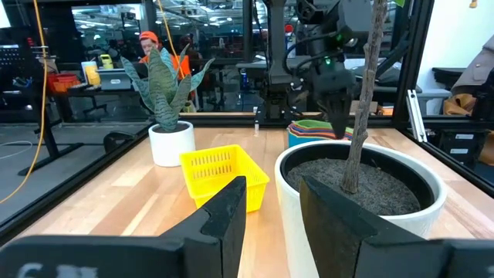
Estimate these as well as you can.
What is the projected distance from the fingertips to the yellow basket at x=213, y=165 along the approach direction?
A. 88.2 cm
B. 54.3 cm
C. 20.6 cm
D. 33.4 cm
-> D
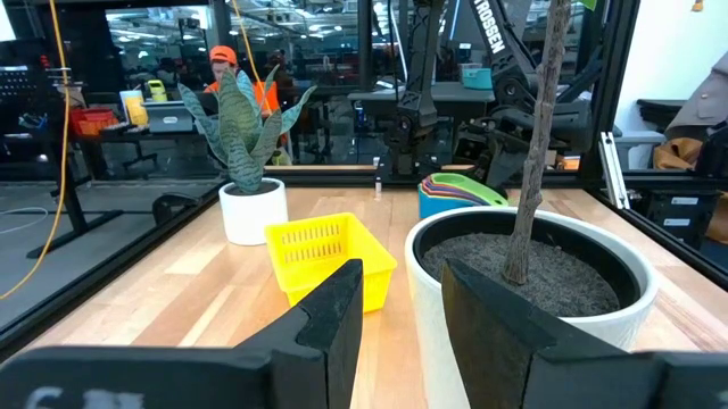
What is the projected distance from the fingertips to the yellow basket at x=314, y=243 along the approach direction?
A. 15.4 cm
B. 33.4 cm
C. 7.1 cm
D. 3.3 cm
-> B
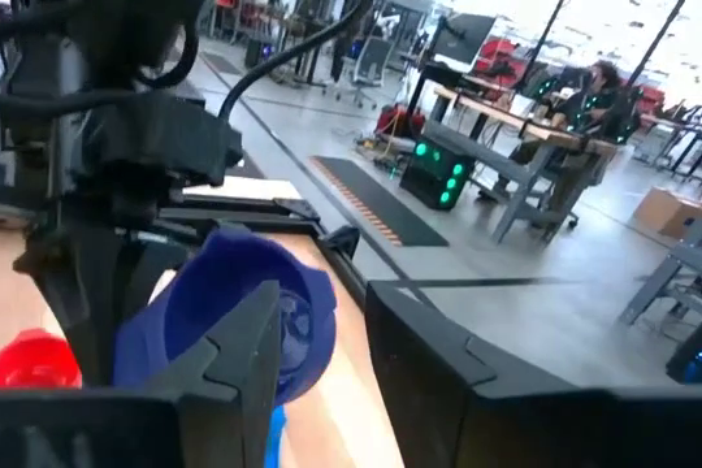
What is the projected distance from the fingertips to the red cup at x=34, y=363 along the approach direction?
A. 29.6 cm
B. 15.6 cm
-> B
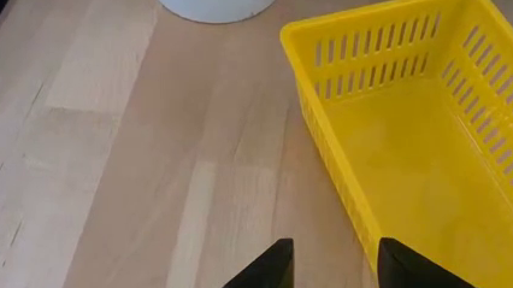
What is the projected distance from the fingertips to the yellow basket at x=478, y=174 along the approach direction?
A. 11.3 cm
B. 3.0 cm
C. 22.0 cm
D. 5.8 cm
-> A
